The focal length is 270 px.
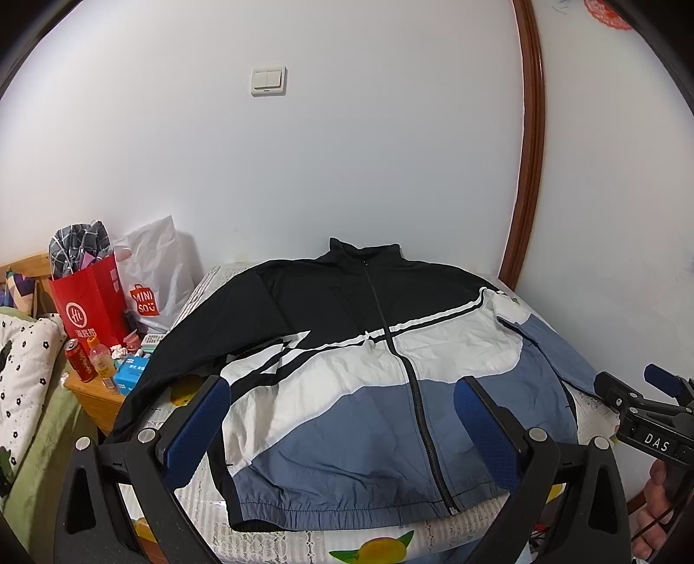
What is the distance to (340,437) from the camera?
0.876 feet

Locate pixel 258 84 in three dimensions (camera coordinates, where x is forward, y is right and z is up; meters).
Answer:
(0.470, -0.205, 0.520)

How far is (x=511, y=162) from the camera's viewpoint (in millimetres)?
612

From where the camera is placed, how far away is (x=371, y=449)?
24.9cm

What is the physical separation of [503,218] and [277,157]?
681 millimetres

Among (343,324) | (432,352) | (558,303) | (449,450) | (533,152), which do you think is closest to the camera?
(449,450)

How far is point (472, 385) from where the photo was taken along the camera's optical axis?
0.090 meters

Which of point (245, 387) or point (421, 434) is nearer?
point (421, 434)

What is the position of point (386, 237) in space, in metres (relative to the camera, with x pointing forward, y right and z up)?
(0.705, 0.118, 0.167)

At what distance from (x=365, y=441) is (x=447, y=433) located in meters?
0.100

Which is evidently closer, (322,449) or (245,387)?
(322,449)

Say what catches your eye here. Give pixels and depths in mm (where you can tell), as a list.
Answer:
- fruit-print cloth (373,547)
- zip-up jacket (369,382): 339 mm
- bed (22,369)
- white plastic bag (152,278): 553 mm
- red paper bag (87,304)
- wooden stand (96,395)

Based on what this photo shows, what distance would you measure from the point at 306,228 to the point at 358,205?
0.147m

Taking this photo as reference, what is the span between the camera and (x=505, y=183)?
64.6 cm

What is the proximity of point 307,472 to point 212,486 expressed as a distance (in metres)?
0.107

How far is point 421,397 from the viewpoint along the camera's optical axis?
319 millimetres

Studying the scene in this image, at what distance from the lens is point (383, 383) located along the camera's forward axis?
0.337 metres

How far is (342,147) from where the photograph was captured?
58.0 centimetres
